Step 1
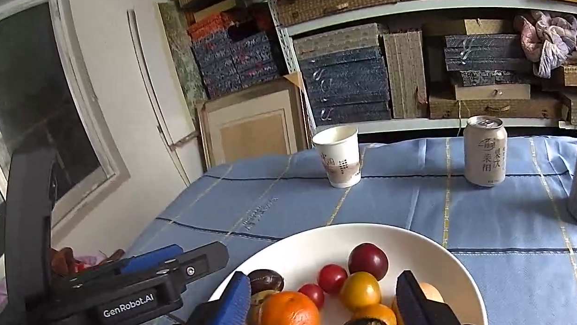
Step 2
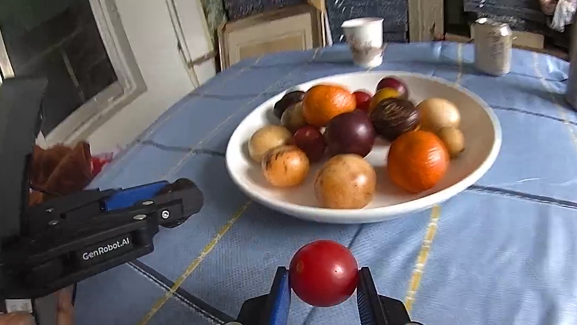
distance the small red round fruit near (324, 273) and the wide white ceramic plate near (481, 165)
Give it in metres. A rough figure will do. Estimated: 0.14 m.
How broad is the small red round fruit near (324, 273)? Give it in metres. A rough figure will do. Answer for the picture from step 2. I'd put it at 0.03 m.
